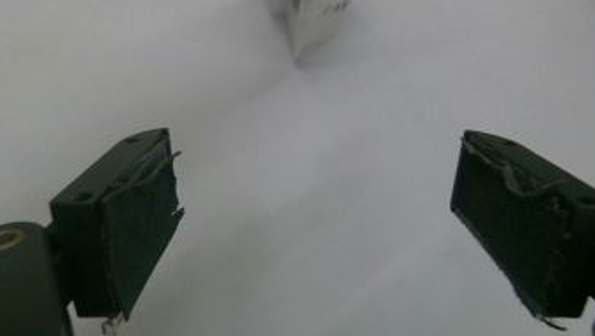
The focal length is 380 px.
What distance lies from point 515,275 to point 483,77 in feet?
0.527

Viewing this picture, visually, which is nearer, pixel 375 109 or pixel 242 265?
pixel 242 265

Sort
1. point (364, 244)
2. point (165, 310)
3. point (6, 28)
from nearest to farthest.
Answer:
1. point (165, 310)
2. point (364, 244)
3. point (6, 28)

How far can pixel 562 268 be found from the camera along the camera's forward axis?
2.84 inches

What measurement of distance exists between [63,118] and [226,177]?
0.071 m

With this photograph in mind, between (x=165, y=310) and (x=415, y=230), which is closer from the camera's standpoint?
(x=165, y=310)

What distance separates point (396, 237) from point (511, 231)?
71 millimetres

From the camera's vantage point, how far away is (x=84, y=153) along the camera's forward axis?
0.477 ft

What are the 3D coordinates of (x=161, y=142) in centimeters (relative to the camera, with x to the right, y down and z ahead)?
(-3.4, -0.6, 9.3)

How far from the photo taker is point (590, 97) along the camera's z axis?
22.2 centimetres

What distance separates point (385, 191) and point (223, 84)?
8.8 cm

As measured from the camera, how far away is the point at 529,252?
0.257 ft

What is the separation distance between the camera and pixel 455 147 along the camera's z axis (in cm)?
18.2

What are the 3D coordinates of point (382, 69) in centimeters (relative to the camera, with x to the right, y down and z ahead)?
(4.5, -5.2, 20.1)

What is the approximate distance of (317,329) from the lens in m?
0.129

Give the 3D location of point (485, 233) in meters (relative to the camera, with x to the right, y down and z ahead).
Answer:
(0.045, 0.016, 0.092)

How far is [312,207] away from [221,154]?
0.043 metres

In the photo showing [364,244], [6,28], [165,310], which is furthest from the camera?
[6,28]

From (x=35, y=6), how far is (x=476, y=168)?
0.206 metres

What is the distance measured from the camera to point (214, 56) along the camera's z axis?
0.600ft

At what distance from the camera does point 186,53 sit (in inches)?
7.12

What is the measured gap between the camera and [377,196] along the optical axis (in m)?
0.160

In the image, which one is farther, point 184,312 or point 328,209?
point 328,209
